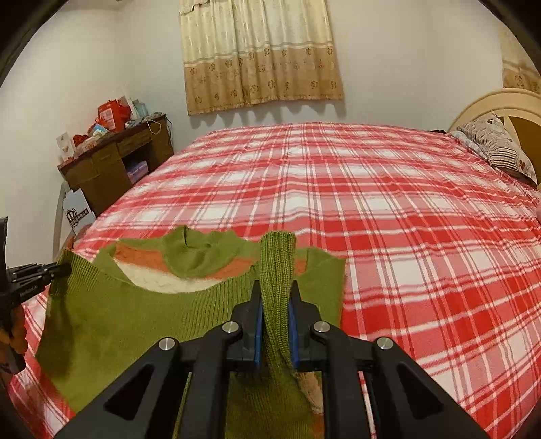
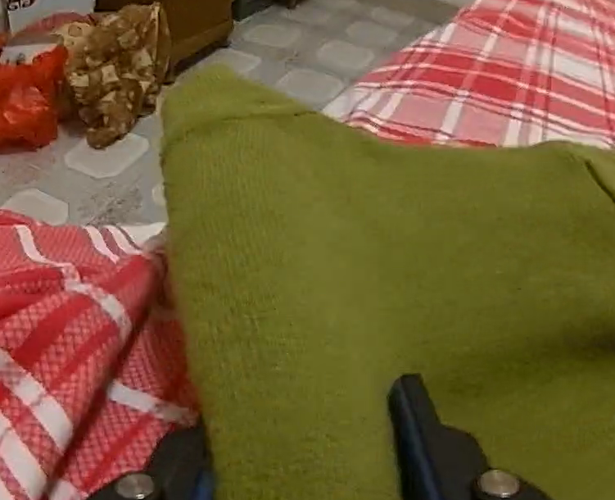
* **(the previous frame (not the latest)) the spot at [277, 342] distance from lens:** 91 mm.
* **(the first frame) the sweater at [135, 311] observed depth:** 212 mm.
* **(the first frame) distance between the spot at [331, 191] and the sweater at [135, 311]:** 396 mm.
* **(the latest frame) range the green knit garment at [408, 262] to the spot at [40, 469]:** 106 mm.
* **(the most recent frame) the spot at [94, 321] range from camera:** 128 mm.
